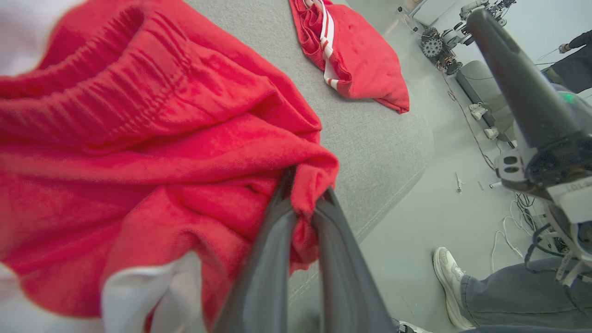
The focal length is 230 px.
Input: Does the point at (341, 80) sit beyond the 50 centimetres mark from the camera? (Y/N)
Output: N
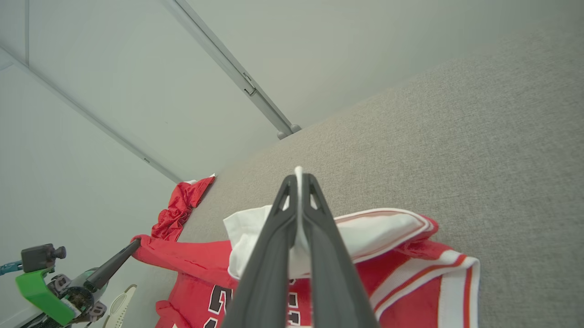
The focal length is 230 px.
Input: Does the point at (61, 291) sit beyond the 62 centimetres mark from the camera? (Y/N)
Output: N
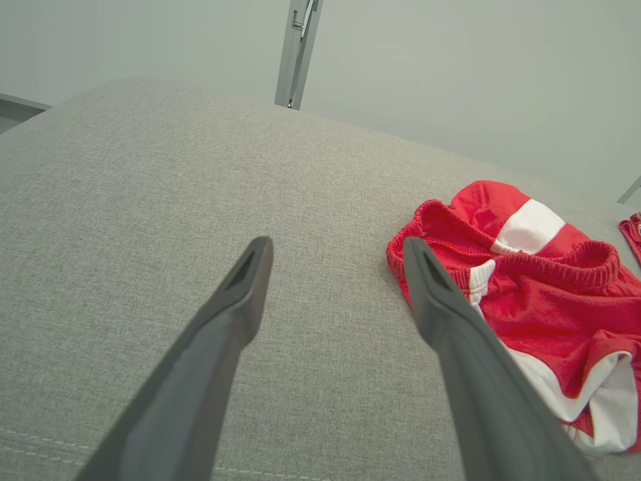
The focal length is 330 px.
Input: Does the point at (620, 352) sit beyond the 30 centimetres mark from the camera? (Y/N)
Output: N
